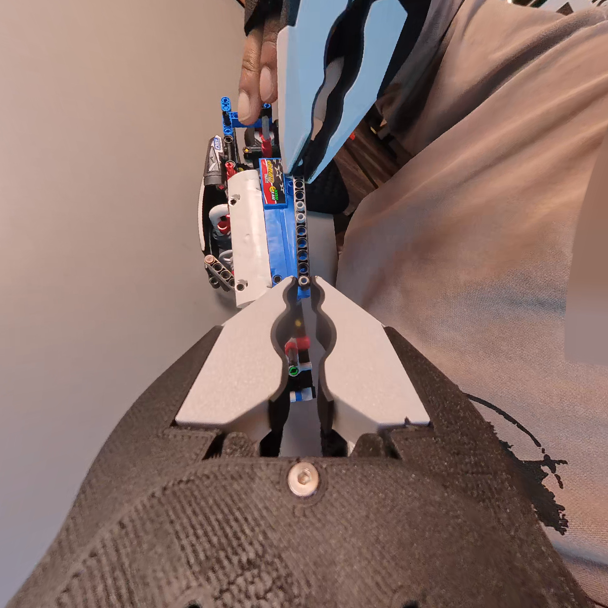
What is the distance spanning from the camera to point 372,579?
39 mm

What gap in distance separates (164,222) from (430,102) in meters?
0.34

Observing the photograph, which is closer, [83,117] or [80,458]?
[80,458]

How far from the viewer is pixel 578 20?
8.67 inches

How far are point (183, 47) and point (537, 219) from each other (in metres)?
0.43

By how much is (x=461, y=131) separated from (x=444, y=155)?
0.084ft

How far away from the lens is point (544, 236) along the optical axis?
19.7 cm

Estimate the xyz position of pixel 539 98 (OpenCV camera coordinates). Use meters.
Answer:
(0.205, -0.179, 0.224)

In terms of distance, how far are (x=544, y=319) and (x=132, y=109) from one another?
1.294ft

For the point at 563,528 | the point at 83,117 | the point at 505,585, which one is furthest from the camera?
the point at 83,117

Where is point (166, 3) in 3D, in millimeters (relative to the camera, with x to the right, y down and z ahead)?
(-172, -377, 323)

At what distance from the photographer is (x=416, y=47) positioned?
280mm

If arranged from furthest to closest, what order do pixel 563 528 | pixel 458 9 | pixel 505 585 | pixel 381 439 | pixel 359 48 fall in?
pixel 458 9, pixel 563 528, pixel 359 48, pixel 381 439, pixel 505 585

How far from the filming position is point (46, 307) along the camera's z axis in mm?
157

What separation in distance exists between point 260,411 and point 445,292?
0.24 meters

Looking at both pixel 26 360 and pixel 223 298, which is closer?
pixel 26 360

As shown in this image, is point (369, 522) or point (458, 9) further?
point (458, 9)

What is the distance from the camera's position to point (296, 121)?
144 mm

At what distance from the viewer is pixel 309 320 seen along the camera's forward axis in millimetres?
299

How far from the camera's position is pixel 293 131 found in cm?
14.8

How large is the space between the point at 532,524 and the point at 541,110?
0.31m

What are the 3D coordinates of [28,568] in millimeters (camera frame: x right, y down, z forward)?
(-130, 125, 123)

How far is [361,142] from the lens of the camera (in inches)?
106.34
